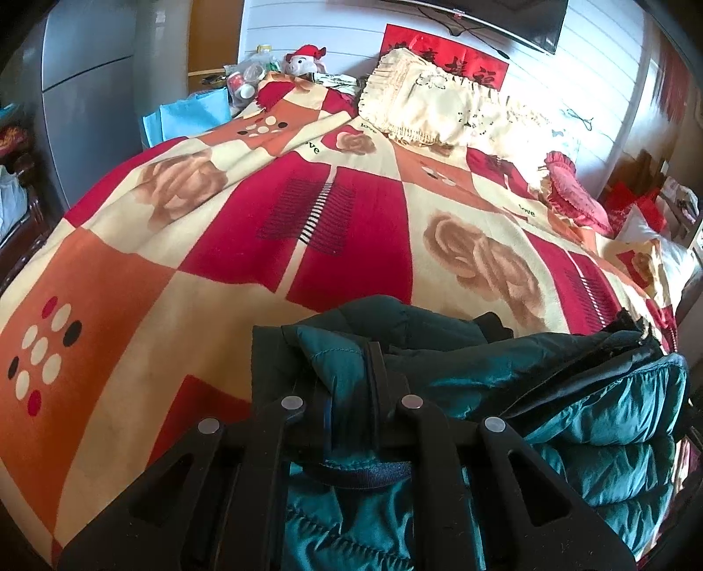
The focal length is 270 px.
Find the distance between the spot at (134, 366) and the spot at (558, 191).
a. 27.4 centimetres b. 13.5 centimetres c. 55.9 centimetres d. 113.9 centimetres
d. 113.9 centimetres
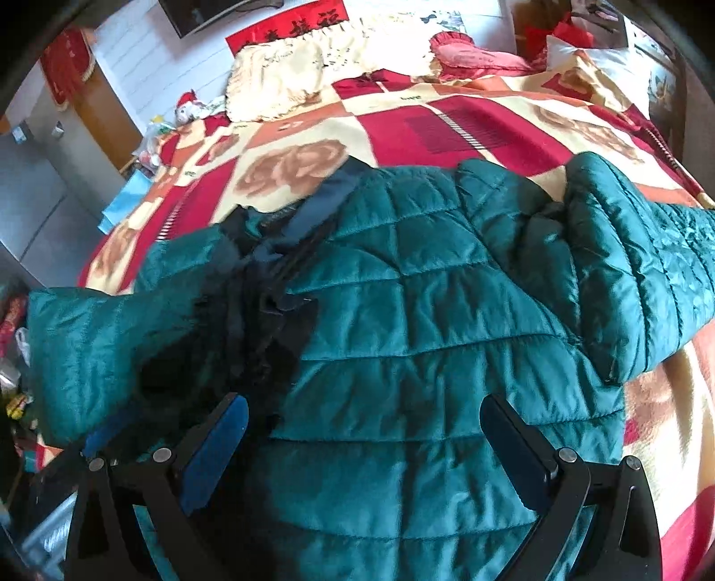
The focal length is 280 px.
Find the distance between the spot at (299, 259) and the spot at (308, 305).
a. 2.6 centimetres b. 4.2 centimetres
b. 4.2 centimetres
